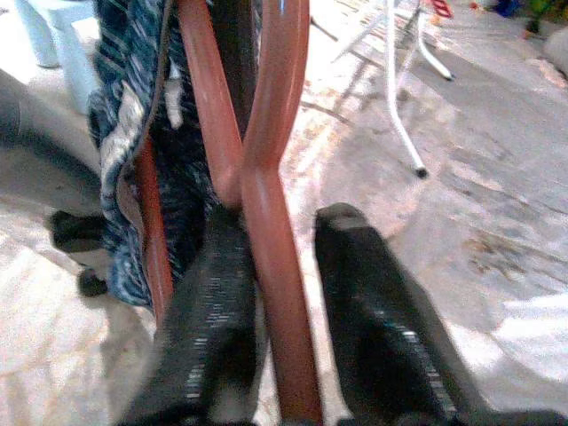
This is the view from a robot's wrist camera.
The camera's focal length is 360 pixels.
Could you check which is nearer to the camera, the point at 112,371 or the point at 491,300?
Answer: point at 112,371
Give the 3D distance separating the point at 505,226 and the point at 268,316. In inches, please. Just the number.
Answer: 47.3
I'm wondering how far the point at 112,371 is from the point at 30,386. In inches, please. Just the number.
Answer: 5.5
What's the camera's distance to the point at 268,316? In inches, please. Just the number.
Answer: 2.6
